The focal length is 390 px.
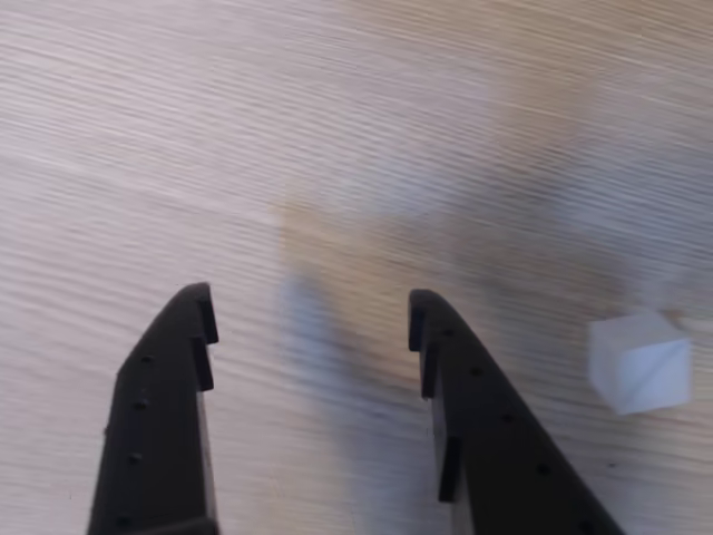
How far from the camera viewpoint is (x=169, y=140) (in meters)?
0.154

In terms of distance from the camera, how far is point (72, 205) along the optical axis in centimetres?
15.3

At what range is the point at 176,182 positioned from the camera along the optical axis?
0.156 m

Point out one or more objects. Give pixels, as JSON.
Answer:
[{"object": "block", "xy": [641, 361]}]

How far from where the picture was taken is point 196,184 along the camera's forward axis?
0.513 feet
